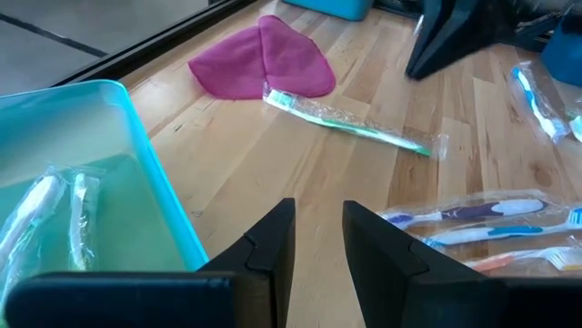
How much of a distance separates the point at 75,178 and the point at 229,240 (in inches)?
5.13

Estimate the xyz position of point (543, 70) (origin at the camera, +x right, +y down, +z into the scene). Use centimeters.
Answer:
(44.2, -16.9, 51.3)

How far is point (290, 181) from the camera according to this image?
26.4cm

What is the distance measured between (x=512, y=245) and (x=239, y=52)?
361mm

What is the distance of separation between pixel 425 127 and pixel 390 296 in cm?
32.3

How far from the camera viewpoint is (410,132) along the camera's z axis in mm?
339

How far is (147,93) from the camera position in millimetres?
325

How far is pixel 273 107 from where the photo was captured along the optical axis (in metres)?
0.338

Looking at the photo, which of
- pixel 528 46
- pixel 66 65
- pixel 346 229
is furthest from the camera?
pixel 66 65

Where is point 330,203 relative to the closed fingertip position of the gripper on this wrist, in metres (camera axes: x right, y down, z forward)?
(0.022, 0.013, 0.143)

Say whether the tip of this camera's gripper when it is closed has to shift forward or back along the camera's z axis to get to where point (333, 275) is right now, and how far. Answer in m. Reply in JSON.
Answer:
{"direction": "forward", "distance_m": 0.099}

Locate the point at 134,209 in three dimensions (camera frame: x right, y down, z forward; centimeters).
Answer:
(-12.1, 3.3, 22.4)

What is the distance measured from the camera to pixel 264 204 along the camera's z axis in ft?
0.798

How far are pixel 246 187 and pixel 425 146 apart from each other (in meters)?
0.203

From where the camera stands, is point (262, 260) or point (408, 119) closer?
point (262, 260)

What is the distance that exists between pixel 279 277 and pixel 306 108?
29.1cm

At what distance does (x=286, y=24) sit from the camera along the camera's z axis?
508 mm

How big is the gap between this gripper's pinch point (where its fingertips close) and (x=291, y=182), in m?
0.154

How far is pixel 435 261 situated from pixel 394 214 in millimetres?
196

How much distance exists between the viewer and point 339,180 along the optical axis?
27.2 cm

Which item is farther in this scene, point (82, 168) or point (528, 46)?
point (528, 46)

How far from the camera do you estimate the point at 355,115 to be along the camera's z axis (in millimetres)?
348

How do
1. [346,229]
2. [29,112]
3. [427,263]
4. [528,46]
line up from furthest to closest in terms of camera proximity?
[528,46]
[29,112]
[346,229]
[427,263]

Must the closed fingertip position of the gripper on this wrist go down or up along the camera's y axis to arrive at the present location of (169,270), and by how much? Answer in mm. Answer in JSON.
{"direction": "down", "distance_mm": 50}

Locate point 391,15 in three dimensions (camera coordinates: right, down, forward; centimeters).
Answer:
(20.8, -31.7, 61.6)

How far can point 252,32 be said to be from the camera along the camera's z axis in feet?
1.357

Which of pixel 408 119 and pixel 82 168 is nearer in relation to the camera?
pixel 82 168
